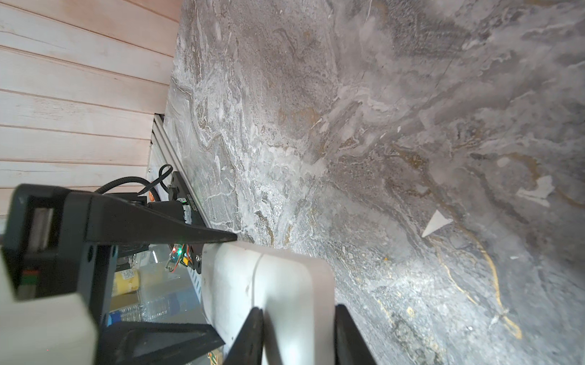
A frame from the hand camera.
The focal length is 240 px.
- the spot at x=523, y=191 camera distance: 5 in
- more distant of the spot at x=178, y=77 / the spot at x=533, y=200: The spot at x=178, y=77
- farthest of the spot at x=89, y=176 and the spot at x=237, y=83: The spot at x=89, y=176
